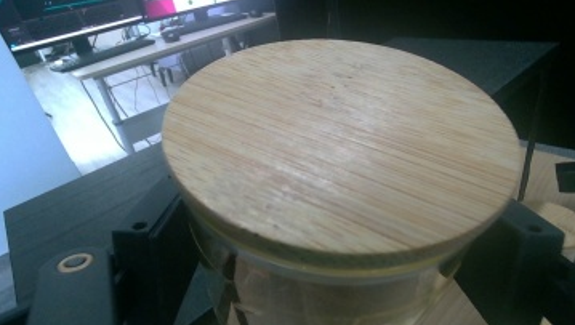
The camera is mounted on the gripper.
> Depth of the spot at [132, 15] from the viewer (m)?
1.70
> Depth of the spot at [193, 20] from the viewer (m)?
1.89
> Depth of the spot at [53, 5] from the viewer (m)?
1.45
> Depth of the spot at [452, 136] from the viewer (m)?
0.07
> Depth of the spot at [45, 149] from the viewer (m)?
1.51
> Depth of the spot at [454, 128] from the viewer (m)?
0.07
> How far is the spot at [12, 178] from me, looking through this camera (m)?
1.45
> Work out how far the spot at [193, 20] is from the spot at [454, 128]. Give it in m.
2.05
